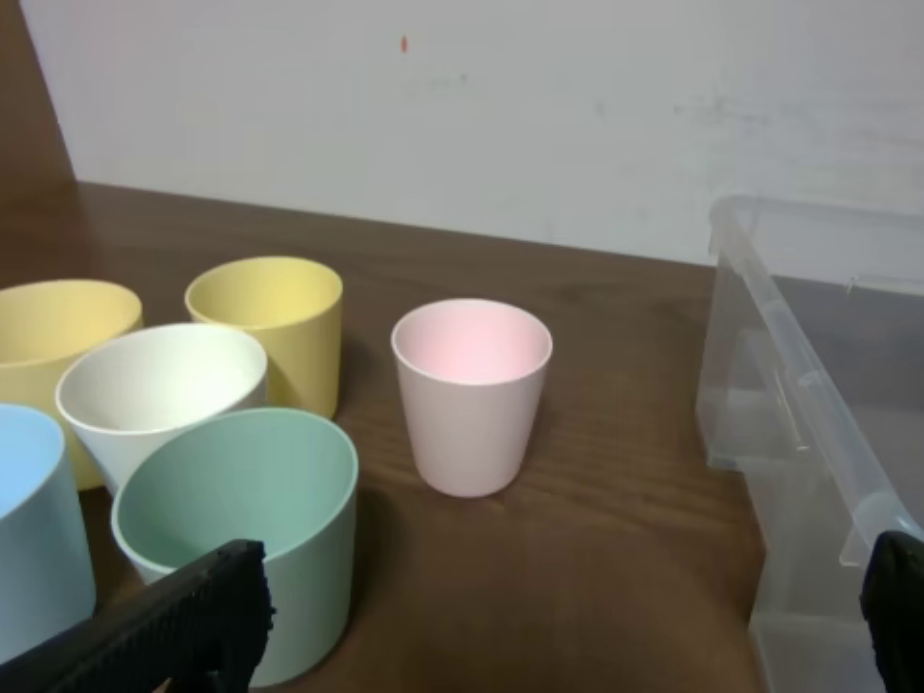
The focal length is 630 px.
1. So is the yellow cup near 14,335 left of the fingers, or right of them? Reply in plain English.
Measured against the claw, the yellow cup near 14,335 lies left.
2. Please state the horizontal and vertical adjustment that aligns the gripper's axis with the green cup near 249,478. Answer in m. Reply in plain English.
The alignment correction needed for the green cup near 249,478 in the gripper's frame is 0.124 m left and 0.087 m down.
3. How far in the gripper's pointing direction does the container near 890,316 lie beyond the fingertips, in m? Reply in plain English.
Projected onto the approach axis, the distance from the fingertips to the container near 890,316 comes to 0.287 m.
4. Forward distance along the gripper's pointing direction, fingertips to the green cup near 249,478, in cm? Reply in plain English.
The along-axis distance from the fingertips to the green cup near 249,478 works out to 13.3 cm.
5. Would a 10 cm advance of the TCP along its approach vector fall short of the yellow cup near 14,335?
yes
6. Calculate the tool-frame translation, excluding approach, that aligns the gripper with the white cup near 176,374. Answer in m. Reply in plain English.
In the gripper frame, pointing the fingers straight at the white cup near 176,374 calls for a shift of 0.178 m left and 0.067 m down.
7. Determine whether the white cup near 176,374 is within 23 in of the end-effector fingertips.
yes
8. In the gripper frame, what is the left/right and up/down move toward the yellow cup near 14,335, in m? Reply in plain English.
To line the gripper up with the yellow cup near 14,335 in its own frame, it should move 0.264 m left and 0.056 m down.
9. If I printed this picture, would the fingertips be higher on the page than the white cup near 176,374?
No.
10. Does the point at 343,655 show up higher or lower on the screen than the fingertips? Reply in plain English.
In the image, the point at 343,655 appears lower than the fingertips.
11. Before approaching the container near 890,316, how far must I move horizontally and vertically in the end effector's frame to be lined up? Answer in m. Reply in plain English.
The in-plane displacement from the gripper axis to the container near 890,316 amounts to 0.209 m right and 0.081 m down.
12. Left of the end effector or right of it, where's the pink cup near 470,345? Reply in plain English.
In the photo, the pink cup near 470,345 is found to the left of the gripper.
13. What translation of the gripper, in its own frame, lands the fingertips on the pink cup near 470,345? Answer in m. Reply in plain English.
The fingertips will meet the pink cup near 470,345 after a gripper-frame move of 0.046 m left, 0.077 m down and 0.237 m forward.
